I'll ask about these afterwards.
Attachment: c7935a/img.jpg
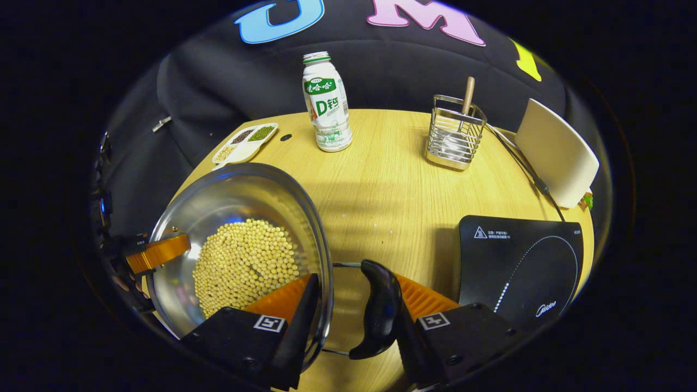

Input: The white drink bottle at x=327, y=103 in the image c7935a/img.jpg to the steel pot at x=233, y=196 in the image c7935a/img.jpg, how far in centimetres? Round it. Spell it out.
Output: Twenty centimetres
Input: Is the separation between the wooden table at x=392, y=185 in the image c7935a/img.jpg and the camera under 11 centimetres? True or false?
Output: False
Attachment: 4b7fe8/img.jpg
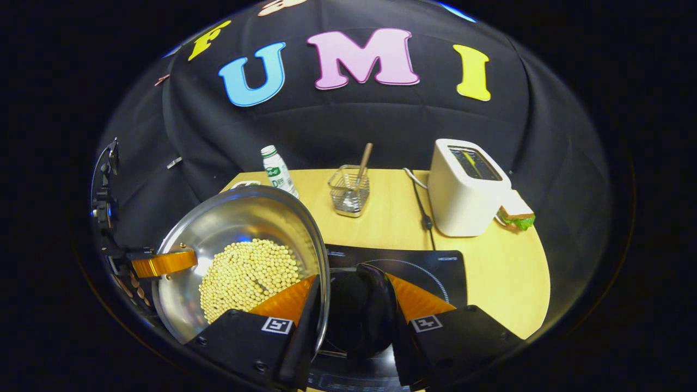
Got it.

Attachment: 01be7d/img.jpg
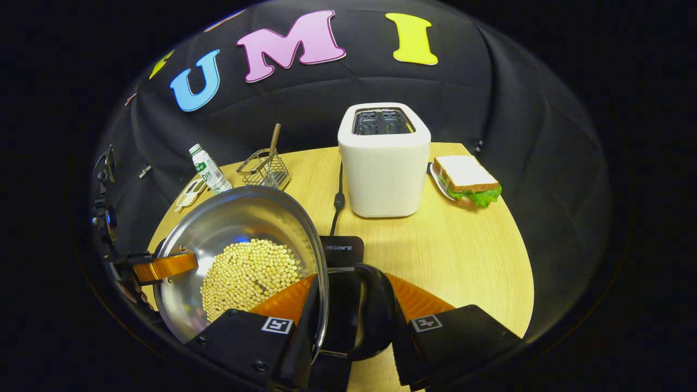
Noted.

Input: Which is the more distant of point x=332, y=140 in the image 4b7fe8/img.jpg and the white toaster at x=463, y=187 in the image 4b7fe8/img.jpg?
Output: Point x=332, y=140 in the image 4b7fe8/img.jpg
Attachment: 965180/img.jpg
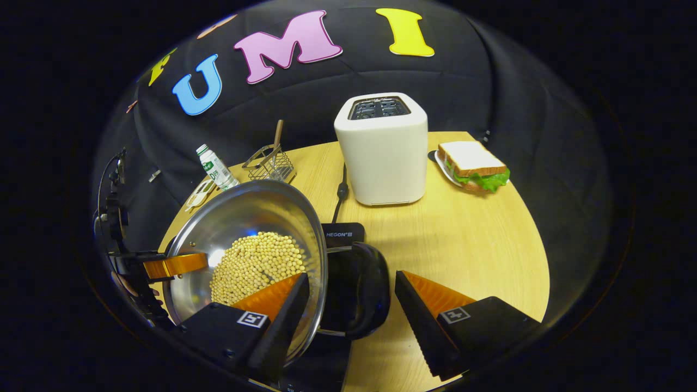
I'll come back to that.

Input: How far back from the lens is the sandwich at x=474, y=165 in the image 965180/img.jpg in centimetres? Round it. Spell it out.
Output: Twenty-three centimetres
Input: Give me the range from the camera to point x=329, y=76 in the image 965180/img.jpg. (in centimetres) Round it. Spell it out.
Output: Forty-six centimetres
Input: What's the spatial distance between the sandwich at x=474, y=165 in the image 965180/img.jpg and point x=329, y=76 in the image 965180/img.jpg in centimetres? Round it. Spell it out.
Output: Fifty-five centimetres
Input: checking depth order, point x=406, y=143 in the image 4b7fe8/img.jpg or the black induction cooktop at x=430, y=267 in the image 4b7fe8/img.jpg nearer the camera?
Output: The black induction cooktop at x=430, y=267 in the image 4b7fe8/img.jpg
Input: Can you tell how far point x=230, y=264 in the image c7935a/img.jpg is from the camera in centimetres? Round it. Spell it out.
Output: Seventeen centimetres
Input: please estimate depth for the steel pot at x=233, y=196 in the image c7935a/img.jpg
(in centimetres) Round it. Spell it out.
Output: Nineteen centimetres
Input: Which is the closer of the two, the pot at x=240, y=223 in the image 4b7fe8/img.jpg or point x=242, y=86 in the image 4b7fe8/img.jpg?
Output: The pot at x=240, y=223 in the image 4b7fe8/img.jpg
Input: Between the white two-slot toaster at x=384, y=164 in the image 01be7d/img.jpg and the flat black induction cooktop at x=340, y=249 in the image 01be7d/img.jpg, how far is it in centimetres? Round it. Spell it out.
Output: Fourteen centimetres
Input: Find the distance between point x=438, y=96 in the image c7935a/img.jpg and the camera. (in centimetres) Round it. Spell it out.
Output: Twenty-two centimetres
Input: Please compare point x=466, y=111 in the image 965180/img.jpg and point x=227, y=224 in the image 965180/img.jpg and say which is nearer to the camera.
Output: Point x=227, y=224 in the image 965180/img.jpg
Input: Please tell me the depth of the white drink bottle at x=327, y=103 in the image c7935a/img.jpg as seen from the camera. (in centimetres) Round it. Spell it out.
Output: Twenty-two centimetres
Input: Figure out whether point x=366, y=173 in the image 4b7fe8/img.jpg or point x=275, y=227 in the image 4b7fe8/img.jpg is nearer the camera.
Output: Point x=275, y=227 in the image 4b7fe8/img.jpg
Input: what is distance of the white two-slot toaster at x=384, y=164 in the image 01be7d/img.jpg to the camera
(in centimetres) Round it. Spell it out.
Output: Twenty-one centimetres
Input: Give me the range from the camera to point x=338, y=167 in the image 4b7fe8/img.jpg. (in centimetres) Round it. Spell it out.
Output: Seventy-seven centimetres
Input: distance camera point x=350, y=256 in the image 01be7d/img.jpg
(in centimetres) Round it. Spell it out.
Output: Twenty-one centimetres
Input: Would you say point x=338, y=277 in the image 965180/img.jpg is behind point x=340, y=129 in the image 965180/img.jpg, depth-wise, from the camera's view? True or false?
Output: False
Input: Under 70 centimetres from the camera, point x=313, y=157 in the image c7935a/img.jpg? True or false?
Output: True
